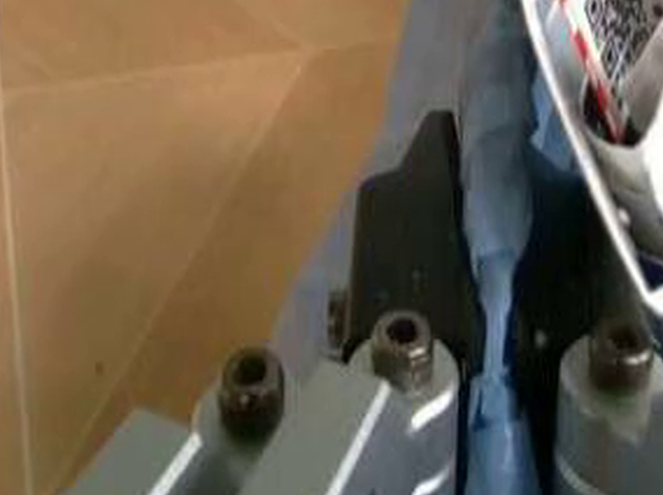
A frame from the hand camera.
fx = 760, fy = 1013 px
From the surface at (191, 203) to the surface at (70, 266) it is 7.5 cm.
The camera is separated from the surface at (212, 203) by 48.1 cm.
From the lens, the surface at (70, 424) is about 41.9 cm away.
From the camera's viewpoint, the farther of the surface at (459, 233) and the surface at (191, 203) is the surface at (191, 203).
The camera sees the surface at (70, 266) at a depth of 45.0 cm.
